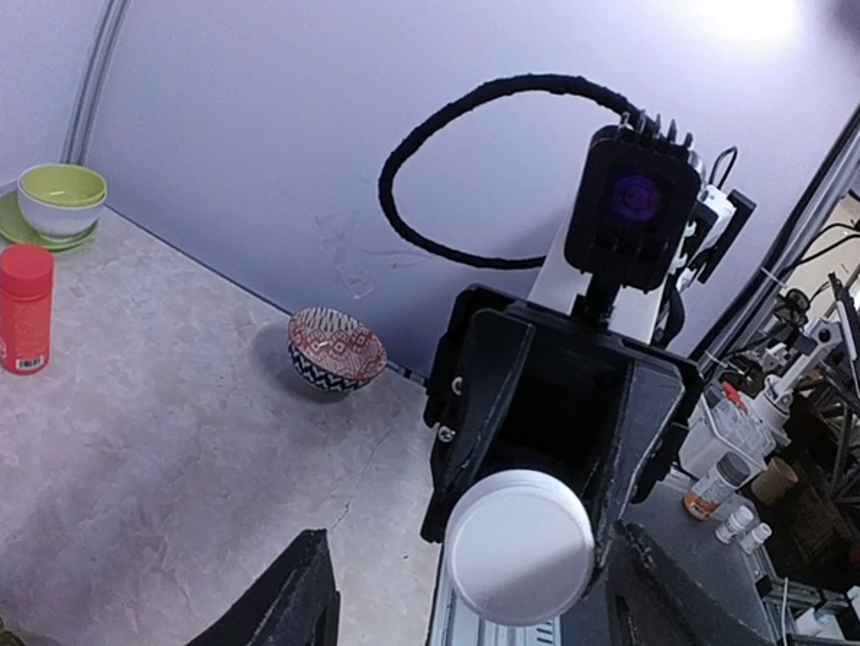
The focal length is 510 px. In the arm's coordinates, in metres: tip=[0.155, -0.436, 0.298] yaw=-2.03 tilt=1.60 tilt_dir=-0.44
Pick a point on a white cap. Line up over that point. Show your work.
White cap: pixel (519, 543)
Where the gripper would land: (471, 552)
Error right in the picture ≈ 0.005 m
Error up in the picture ≈ -0.003 m
Picture right, in the arm's axes = (cos(yaw), sin(yaw)) = (cos(-2.03), sin(-2.03)) = (-0.443, -0.896)
Picture up, in the arm's axes = (-sin(yaw), cos(yaw)) = (0.896, -0.443)
Move = error right × picture right + error up × picture up = 0.005 × (-0.443, -0.896) + (-0.003) × (0.896, -0.443) = (-0.005, -0.003) m
New position = tip + move = (0.155, -0.436) + (-0.005, -0.003) = (0.150, -0.439) m
Length of the move = √((-0.005)² + (-0.003)²) = 0.006 m
Lined up to begin with (within 0.02 m)? 0.006 < 0.02, so yes
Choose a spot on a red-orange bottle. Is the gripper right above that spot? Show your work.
Red-orange bottle: pixel (26, 265)
Where the gripper would land: (471, 552)
Error right in the picture ≈ -0.304 m
Error up in the picture ≈ 0.223 m
Picture right, in the arm's axes = (cos(yaw), sin(yaw)) = (cos(-2.03), sin(-2.03)) = (-0.443, -0.896)
Picture up, in the arm's axes = (-sin(yaw), cos(yaw)) = (0.896, -0.443)
Move = error right × picture right + error up × picture up = -0.304 × (-0.443, -0.896) + 0.223 × (0.896, -0.443) = (0.334, 0.174) m
New position = tip + move = (0.155, -0.436) + (0.334, 0.174) = (0.489, -0.262) m
Length of the move = √(0.334² + 0.174²) = 0.377 m
Lined up (within 0.02 m)? 0.377 ≥ 0.02, so no
